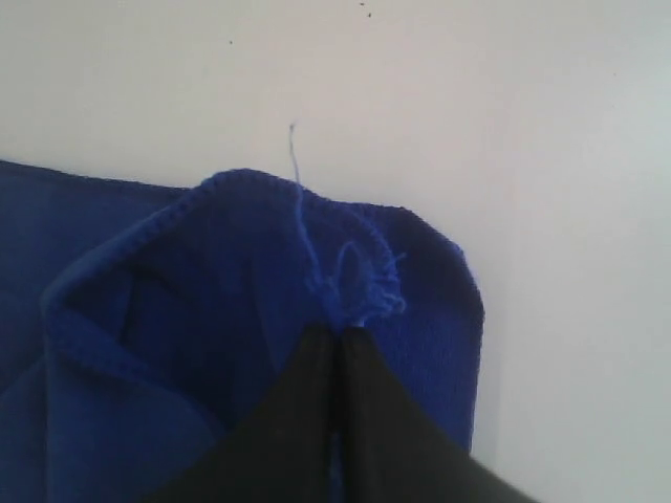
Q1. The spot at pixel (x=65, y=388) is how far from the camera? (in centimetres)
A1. ~18.5 centimetres

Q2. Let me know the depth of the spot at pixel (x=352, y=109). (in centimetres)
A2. ~22.5 centimetres

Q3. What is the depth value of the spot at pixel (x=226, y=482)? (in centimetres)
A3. ~6.1 centimetres

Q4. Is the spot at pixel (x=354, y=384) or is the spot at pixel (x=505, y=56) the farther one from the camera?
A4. The spot at pixel (x=505, y=56)

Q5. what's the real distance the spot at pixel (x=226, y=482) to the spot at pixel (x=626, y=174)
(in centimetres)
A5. ~20.5 centimetres

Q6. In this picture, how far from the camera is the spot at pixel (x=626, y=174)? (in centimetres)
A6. ~21.0 centimetres

